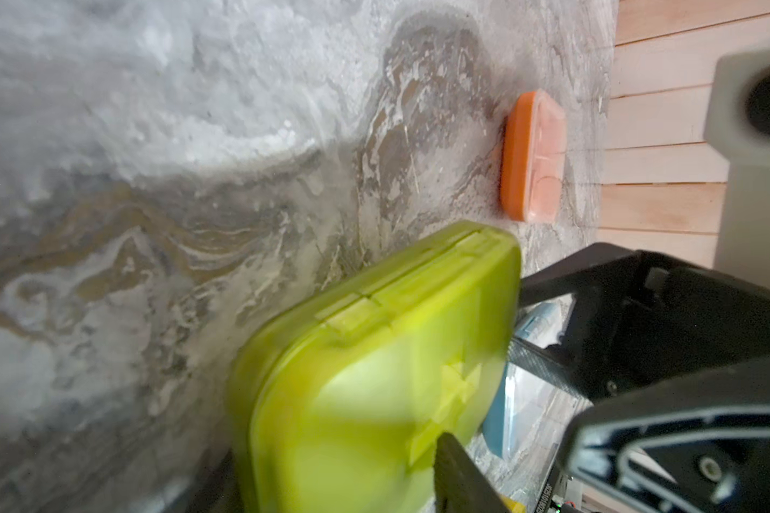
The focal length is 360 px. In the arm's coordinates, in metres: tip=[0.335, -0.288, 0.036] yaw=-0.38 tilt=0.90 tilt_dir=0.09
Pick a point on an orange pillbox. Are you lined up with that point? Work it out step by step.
Orange pillbox: at (534, 136)
Where the gripper would land if lowered vertically: (344, 450)
Gap right in the image ≈ 0.149 m
Gap up in the image ≈ 0.094 m
Image right, in the arm's axes = (cos(yaw), sin(yaw)) = (cos(-0.38), sin(-0.38)) = (0.929, -0.371)
Image up, in the arm's axes = (-sin(yaw), cos(yaw)) = (0.371, 0.929)
Move = gap right × image right + gap up × image up = 0.149 × (0.929, -0.371) + 0.094 × (0.371, 0.929) = (0.173, 0.032) m
New position = tip + move = (0.335, -0.288) + (0.173, 0.032) = (0.508, -0.256) m
Distance to move = √(0.173² + 0.032²) = 0.176 m
Lined up (within 0.02 m)? 0.176 ≥ 0.02, so no
